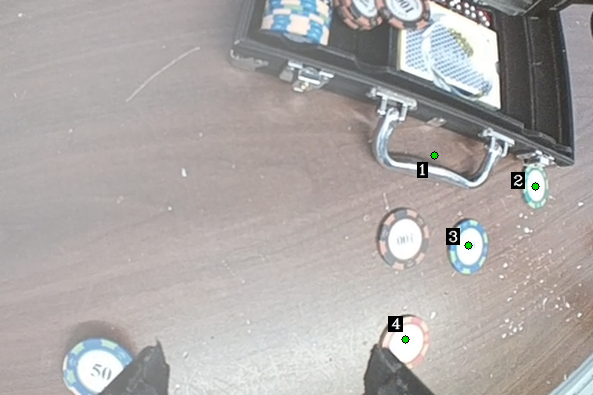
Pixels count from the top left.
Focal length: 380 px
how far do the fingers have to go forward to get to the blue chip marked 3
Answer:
5.6 inches.
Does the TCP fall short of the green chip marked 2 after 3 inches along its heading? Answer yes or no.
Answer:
Yes.
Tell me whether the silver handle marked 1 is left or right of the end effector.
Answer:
Right.
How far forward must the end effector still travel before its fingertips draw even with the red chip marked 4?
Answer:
3.9 inches.
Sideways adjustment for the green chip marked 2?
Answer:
9.3 inches to the right.
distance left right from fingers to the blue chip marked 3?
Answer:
5.9 inches to the right.
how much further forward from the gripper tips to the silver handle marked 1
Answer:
6.8 inches.
